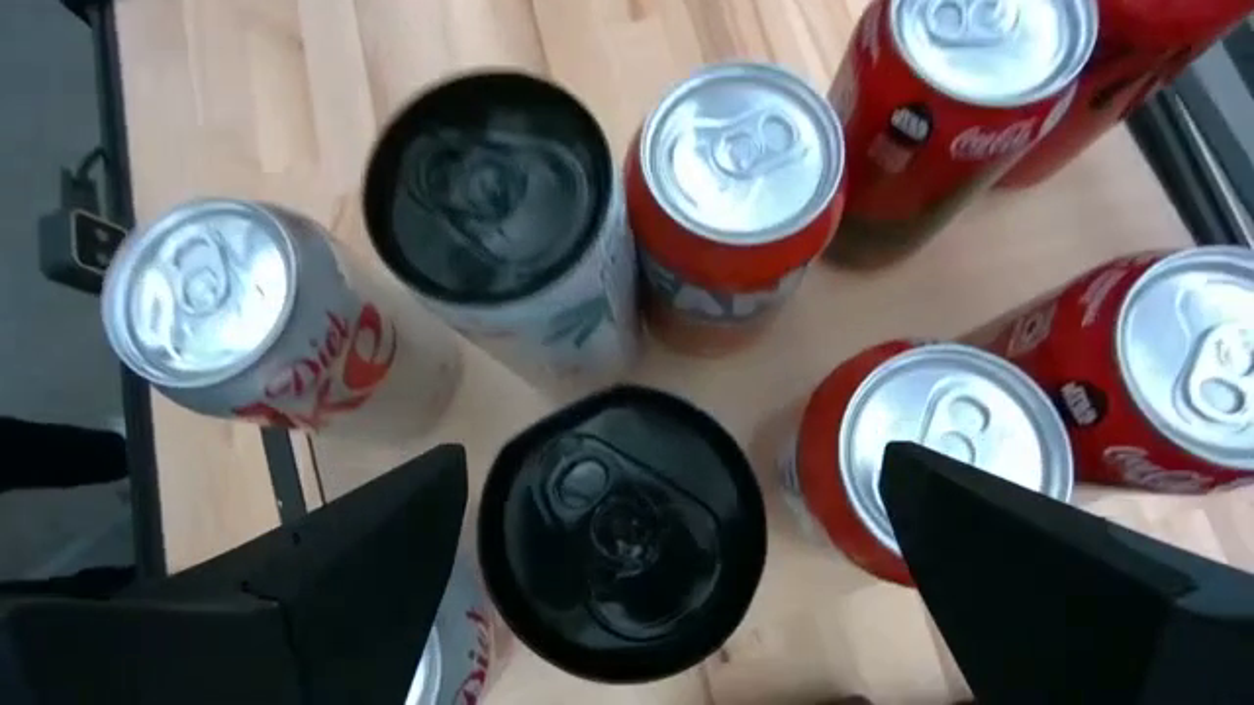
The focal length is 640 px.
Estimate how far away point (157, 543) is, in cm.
42.3
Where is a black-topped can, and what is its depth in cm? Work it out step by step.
Pixel: (494, 192)
Endpoints: (387, 263), (624, 208)
Apparent size = √((624 − 387)² + (263 − 208)²) = 243 px
Physical size ≈ 5.2 cm
Depth = focal length × physical size ÷ apparent size = 640 × 5.2 ÷ 243 = 13.7 cm
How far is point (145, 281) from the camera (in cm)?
17.4
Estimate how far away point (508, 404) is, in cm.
28.3
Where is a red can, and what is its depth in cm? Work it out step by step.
Pixel: (1133, 341)
Endpoints: (1109, 263), (1109, 482)
Apparent size = 482 − 263 = 219 px
Physical size ≈ 5.8 cm
Depth = focal length × physical size ÷ apparent size = 640 × 5.8 ÷ 219 = 16.9 cm
